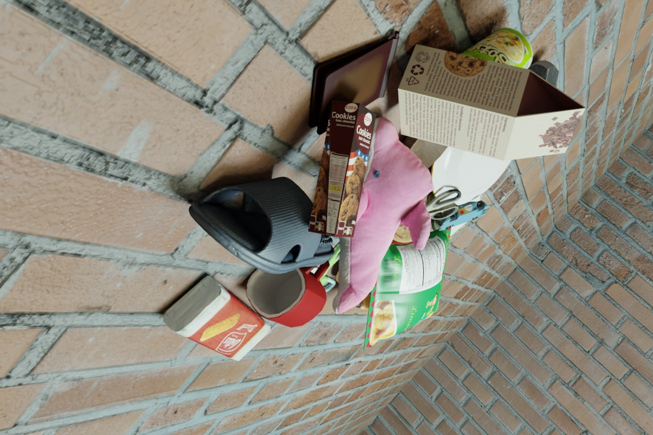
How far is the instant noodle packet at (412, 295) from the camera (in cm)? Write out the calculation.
Edges: (448, 230), (365, 346)
Physical size ≈ 27.3 cm
Size in the image = √((448 − 365)² + (346 − 230)²) = 143 px
Focal length ≈ 550 px
Depth = focal length × physical size / size in the image = 550 × 27.3 / 143 = 105.0 cm
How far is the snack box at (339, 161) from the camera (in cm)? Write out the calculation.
Edges: (355, 102), (331, 236)
Physical size ≈ 14.8 cm
Size in the image = √((355 − 331)² + (236 − 102)²) = 136 px
Depth = focal length × physical size / size in the image = 550 × 14.8 / 136 = 59.9 cm
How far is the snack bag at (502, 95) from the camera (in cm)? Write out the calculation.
Edges: (398, 87), (576, 130)
Physical size ≈ 22.2 cm
Size in the image = √((576 − 398)² + (130 − 87)²) = 183 px
Depth = focal length × physical size / size in the image = 550 × 22.2 / 183 = 66.7 cm
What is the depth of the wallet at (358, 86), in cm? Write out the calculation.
Edges: (397, 31), (309, 127)
Physical size ≈ 14.3 cm
Size in the image = √((397 − 309)² + (127 − 31)²) = 130 px
Depth = focal length × physical size / size in the image = 550 × 14.3 / 130 = 60.5 cm
